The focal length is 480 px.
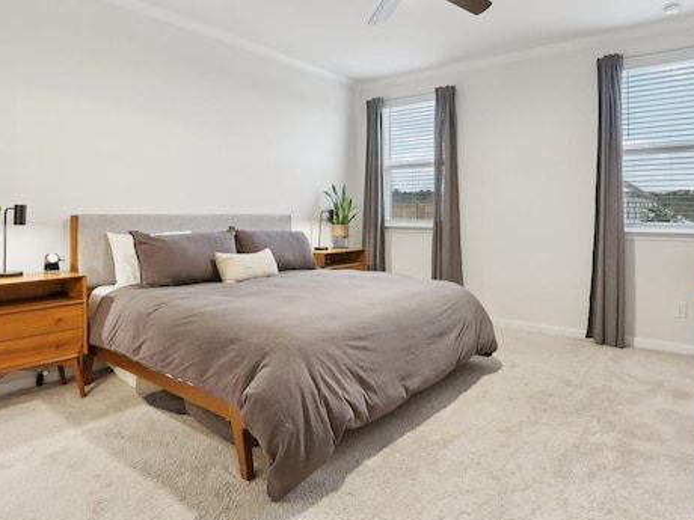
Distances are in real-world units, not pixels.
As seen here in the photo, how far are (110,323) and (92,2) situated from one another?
218 centimetres

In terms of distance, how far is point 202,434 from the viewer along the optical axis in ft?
7.95

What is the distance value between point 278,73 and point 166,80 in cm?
119

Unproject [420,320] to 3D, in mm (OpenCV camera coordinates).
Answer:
(409, 330, 2643)

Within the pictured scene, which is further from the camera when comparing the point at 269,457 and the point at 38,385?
the point at 38,385

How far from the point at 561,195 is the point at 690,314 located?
1353 mm

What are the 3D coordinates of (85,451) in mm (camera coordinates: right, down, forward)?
(-1180, 863, 2283)

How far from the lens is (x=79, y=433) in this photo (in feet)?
8.10

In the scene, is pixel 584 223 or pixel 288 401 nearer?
pixel 288 401

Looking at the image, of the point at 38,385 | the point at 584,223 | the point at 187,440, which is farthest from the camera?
the point at 584,223

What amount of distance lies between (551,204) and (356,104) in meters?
2.51

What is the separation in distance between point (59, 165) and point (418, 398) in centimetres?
272

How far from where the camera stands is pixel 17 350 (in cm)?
267

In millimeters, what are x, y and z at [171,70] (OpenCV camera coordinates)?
(-1354, -1477, 3719)

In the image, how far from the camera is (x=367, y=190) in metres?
5.31

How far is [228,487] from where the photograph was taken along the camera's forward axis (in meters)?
1.97

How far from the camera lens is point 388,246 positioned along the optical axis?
17.5 ft

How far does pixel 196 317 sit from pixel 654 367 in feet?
10.1

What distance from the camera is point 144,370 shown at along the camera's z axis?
2684mm

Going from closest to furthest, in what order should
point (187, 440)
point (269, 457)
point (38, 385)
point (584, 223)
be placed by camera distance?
1. point (269, 457)
2. point (187, 440)
3. point (38, 385)
4. point (584, 223)

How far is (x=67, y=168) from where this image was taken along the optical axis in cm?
323

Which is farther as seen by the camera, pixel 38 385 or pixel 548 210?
pixel 548 210

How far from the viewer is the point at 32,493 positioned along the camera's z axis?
1.96 meters
